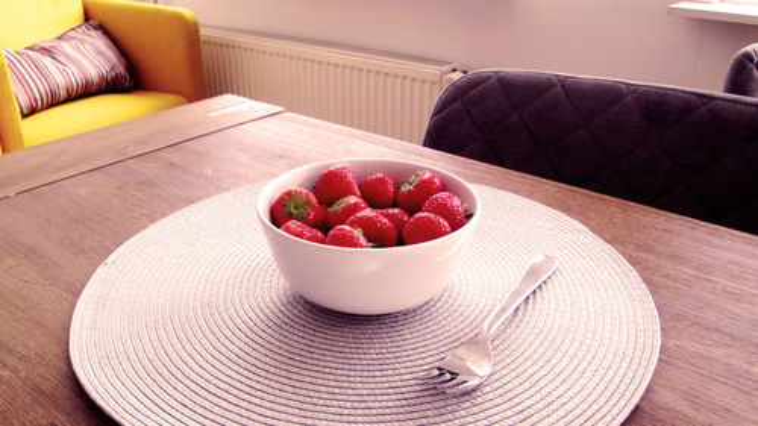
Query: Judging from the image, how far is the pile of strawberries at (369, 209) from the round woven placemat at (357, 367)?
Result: Roughly 10.8 cm
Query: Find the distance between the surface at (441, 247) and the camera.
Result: Roughly 51.4 cm
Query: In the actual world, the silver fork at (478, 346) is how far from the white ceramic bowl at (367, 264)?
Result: Roughly 8.5 cm
